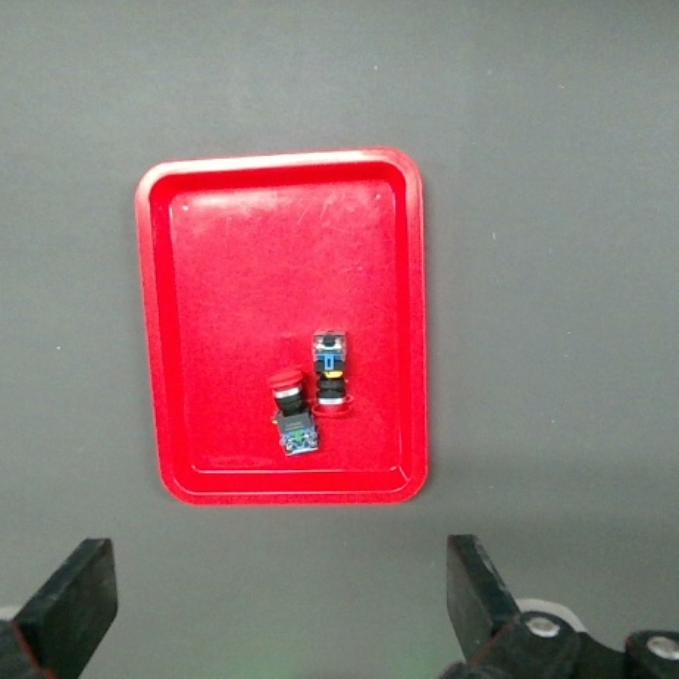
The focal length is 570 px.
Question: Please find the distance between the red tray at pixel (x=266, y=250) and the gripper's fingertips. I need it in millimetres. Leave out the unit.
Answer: 429

